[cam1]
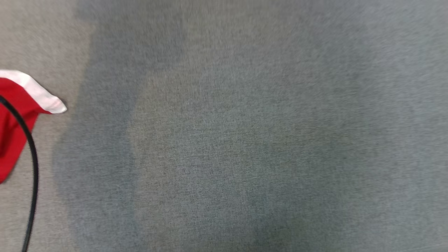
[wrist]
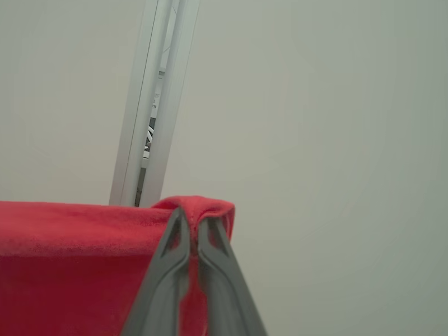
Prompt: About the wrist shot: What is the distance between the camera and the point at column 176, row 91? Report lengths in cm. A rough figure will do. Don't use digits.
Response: forty-one centimetres

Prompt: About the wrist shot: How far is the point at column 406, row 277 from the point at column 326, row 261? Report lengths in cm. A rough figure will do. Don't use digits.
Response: ten centimetres

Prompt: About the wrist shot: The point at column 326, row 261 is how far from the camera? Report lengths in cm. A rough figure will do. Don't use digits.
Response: thirty-eight centimetres

